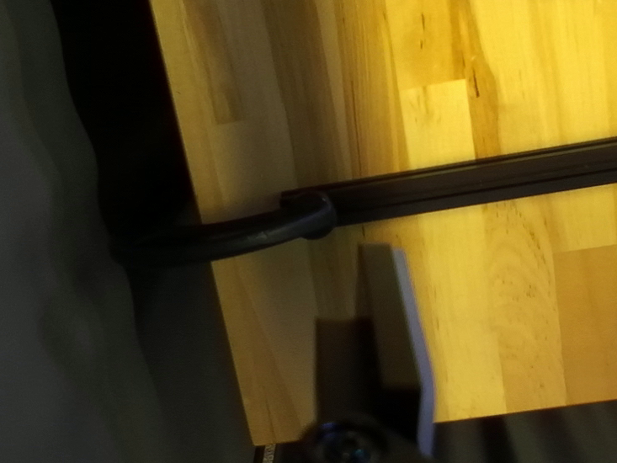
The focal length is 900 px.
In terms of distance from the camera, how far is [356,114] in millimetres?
482

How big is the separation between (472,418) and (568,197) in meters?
0.14

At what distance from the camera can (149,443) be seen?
2.026ft

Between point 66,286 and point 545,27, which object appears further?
point 66,286

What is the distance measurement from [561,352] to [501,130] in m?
0.13

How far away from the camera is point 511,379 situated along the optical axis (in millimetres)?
521

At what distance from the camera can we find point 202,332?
0.63 metres

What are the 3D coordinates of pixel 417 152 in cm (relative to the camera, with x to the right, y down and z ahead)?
(5.8, -4.2, 48.6)

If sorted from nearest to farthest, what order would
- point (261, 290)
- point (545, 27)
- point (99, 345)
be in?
point (545, 27)
point (261, 290)
point (99, 345)

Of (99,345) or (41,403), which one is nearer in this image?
(41,403)

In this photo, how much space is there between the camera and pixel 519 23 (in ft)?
1.52

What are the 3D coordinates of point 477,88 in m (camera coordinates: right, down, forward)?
(0.088, -0.074, 0.475)

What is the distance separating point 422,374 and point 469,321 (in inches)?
16.11

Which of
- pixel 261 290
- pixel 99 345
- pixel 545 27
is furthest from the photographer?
pixel 99 345

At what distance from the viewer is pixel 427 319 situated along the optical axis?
1.683ft

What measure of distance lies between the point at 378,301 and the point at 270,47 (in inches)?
14.41

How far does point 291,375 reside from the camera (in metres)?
0.53

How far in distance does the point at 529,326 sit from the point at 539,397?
46 millimetres

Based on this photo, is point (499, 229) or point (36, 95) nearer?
point (499, 229)

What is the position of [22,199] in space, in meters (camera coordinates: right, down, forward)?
(-0.163, -0.018, 0.509)

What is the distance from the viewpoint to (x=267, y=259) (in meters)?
0.51

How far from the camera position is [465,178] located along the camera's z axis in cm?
48.2
